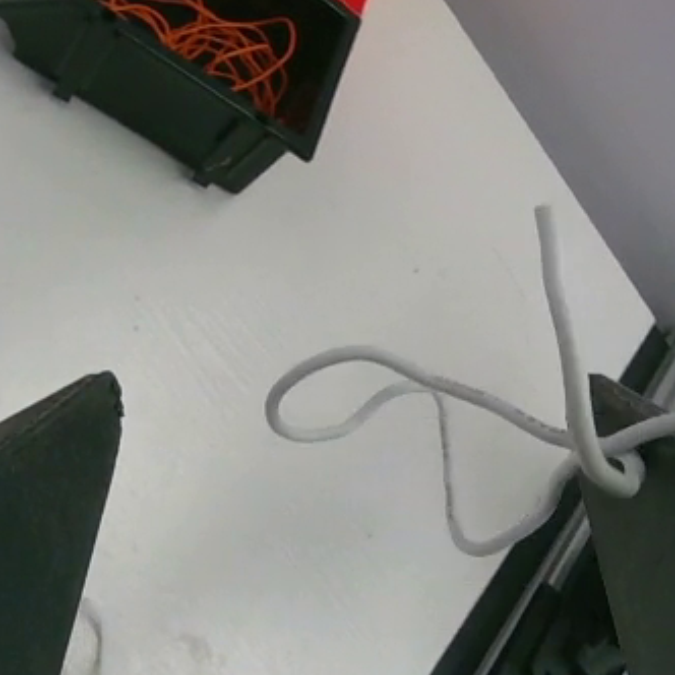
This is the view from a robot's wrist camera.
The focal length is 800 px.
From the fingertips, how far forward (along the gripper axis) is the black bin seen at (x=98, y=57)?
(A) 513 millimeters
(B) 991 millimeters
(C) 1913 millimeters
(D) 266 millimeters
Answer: (D)
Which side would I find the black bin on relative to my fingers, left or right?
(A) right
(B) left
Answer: (B)
